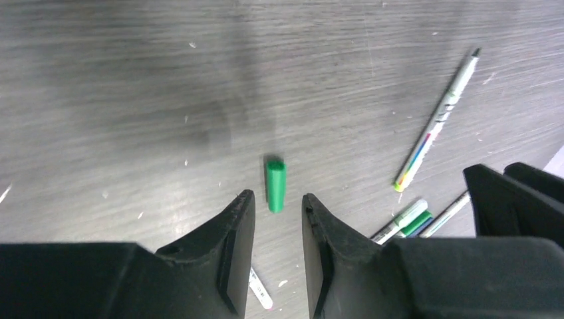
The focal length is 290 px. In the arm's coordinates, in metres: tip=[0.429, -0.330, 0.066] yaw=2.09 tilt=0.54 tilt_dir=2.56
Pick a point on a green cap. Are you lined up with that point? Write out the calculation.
Green cap: pixel (275, 166)
Going straight down, the gripper lands at: (248, 157)
Offset right in the picture ≈ 0.015 m
Offset up in the picture ≈ -0.008 m
Picture right, in the arm's axes = (cos(yaw), sin(yaw)) = (cos(2.09), sin(2.09)) = (-0.496, 0.868)
Picture up, in the arm's axes = (-sin(yaw), cos(yaw)) = (-0.868, -0.496)
Move = offset right × picture right + offset up × picture up = 0.015 × (-0.496, 0.868) + (-0.008) × (-0.868, -0.496) = (0.000, 0.017) m
Goal = tip + move = (0.429, -0.330) + (0.000, 0.017) = (0.429, -0.313) m
Length of the move = √(0.000² + 0.017²) = 0.017 m
Lined up (within 0.02 m)? 0.017 < 0.02, so yes
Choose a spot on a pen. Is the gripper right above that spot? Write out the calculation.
Pen: pixel (451, 98)
Going straight down, the gripper lands at: (248, 157)
Offset right in the picture ≈ 0.167 m
Offset up in the picture ≈ 0.010 m
Picture right, in the arm's axes = (cos(yaw), sin(yaw)) = (cos(2.09), sin(2.09)) = (-0.496, 0.868)
Picture up, in the arm's axes = (-sin(yaw), cos(yaw)) = (-0.868, -0.496)
Move = offset right × picture right + offset up × picture up = 0.167 × (-0.496, 0.868) + 0.010 × (-0.868, -0.496) = (-0.092, 0.140) m
Goal = tip + move = (0.429, -0.330) + (-0.092, 0.140) = (0.337, -0.190) m
Length of the move = √((-0.092)² + 0.140²) = 0.168 m
Lined up (within 0.02 m)? 0.168 ≥ 0.02, so no
